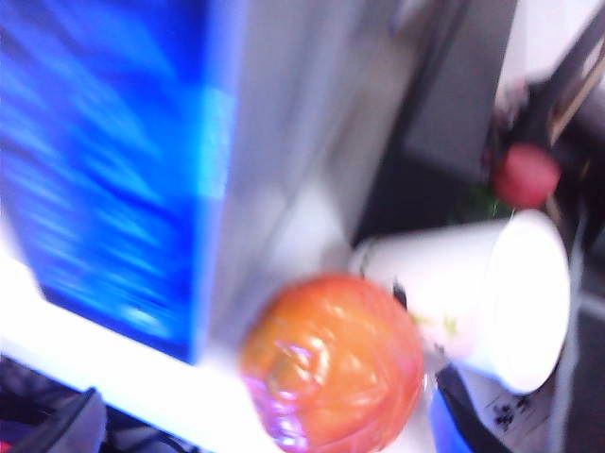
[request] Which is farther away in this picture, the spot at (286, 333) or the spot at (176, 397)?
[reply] The spot at (176, 397).
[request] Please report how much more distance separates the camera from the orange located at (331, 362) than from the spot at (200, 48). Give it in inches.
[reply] 3.1 inches.
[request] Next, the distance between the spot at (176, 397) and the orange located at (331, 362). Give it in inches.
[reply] 3.2 inches.
